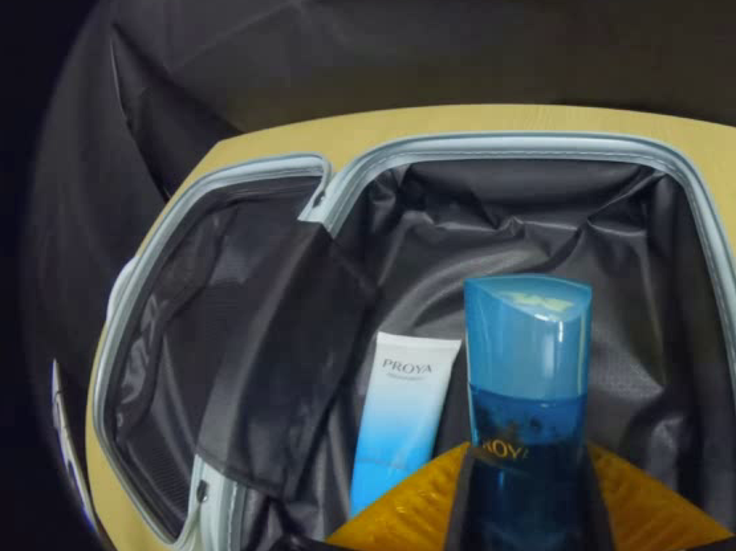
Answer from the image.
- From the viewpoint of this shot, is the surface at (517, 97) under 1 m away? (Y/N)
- Y
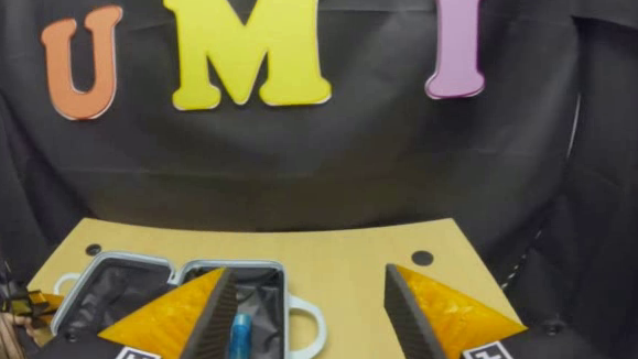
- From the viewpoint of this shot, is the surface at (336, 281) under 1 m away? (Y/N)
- Y
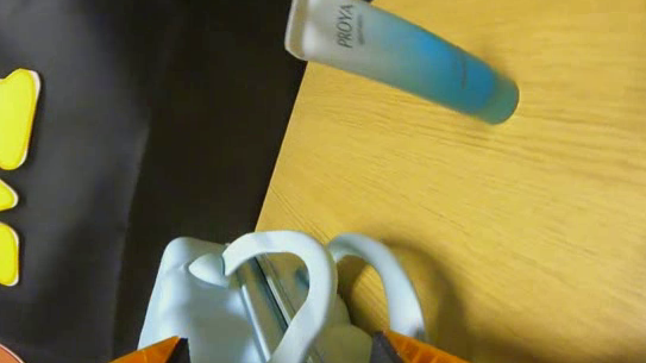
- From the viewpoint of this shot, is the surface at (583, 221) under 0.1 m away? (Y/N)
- N
